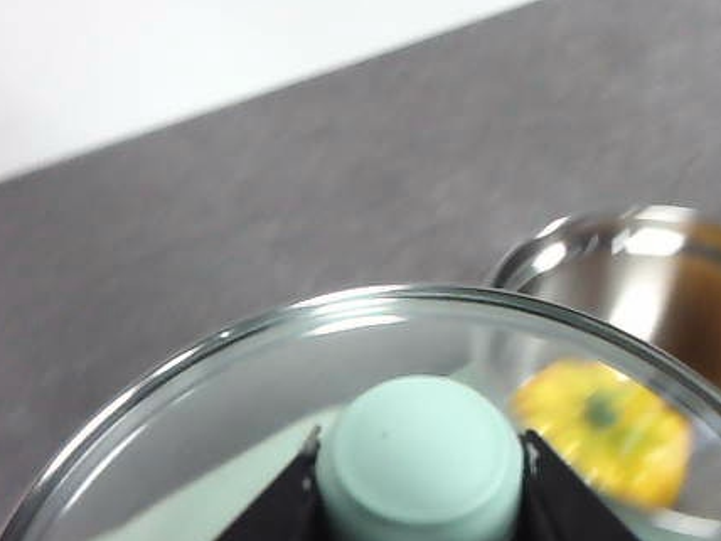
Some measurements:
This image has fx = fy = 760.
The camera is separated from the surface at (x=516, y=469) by 100mm.
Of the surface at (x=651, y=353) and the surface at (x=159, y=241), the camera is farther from the surface at (x=159, y=241).
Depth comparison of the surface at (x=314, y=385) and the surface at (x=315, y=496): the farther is the surface at (x=314, y=385).
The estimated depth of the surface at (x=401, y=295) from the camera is 186mm.
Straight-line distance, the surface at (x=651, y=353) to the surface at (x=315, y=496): 100mm.
